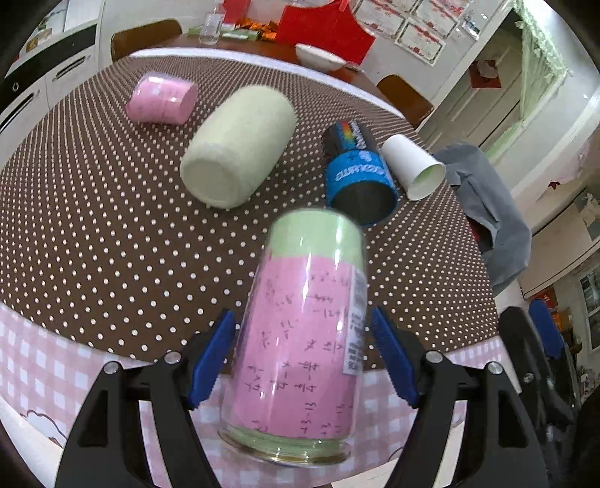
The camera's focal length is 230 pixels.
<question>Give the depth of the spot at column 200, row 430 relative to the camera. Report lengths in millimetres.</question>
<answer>102 mm.</answer>
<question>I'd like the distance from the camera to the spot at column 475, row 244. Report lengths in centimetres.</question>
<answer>34.2 cm.</answer>
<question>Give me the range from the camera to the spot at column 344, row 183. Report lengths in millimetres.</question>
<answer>188 mm.</answer>
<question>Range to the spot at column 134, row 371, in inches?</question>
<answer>2.5 in.</answer>
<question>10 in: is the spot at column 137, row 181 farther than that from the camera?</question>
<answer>No.</answer>
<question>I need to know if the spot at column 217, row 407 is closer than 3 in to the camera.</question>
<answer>No.</answer>
